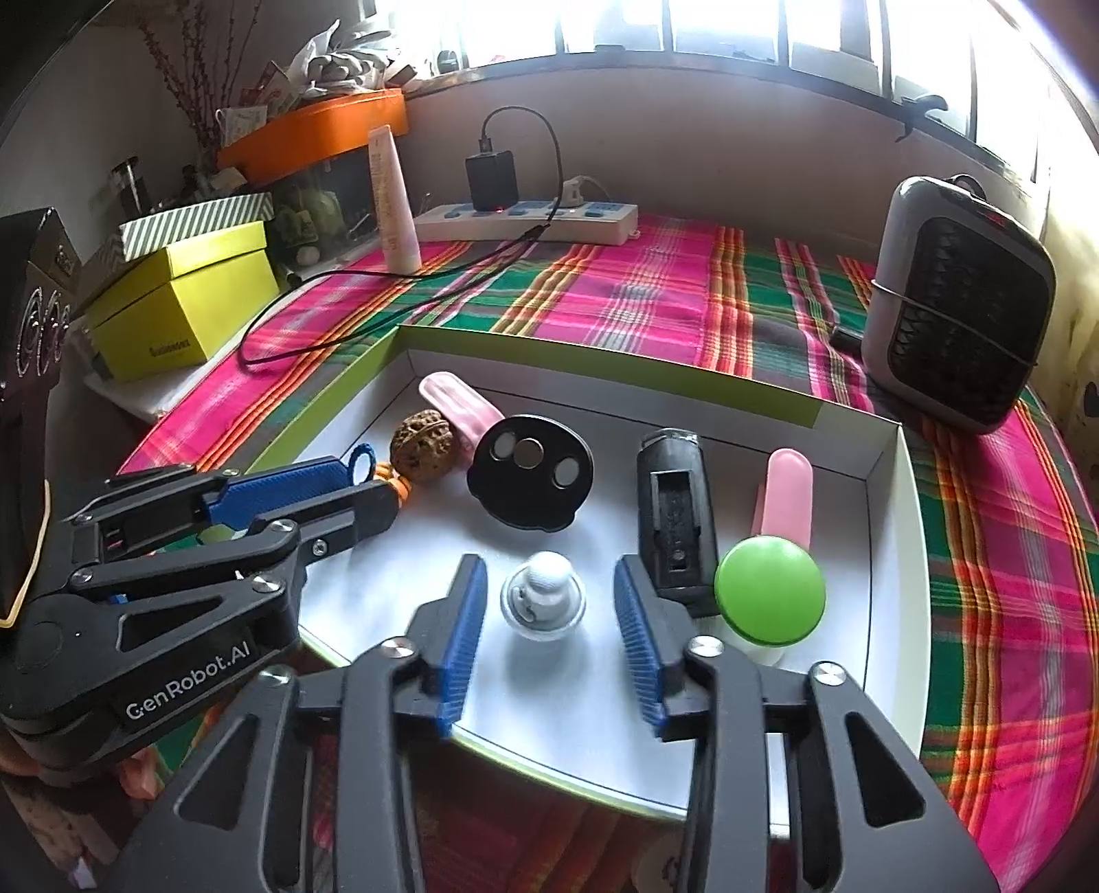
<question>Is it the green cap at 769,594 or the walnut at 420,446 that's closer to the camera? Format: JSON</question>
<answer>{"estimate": "green cap"}</answer>
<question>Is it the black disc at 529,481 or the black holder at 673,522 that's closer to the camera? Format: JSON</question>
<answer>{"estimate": "black holder"}</answer>
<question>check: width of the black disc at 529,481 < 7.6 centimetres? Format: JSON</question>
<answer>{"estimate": true}</answer>
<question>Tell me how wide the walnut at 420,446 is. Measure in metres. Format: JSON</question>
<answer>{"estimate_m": 0.028}</answer>
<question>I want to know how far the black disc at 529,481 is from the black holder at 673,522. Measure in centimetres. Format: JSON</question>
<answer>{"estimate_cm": 5.3}</answer>
